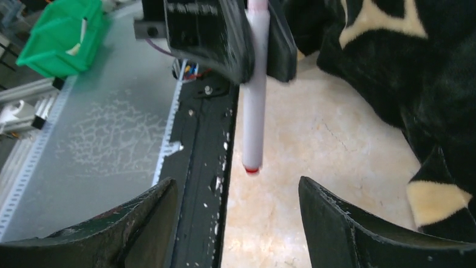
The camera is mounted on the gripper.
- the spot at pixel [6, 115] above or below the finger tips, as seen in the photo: above
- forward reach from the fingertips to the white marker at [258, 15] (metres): 0.013
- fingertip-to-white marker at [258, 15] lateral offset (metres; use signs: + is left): -0.009
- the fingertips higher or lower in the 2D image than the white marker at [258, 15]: lower
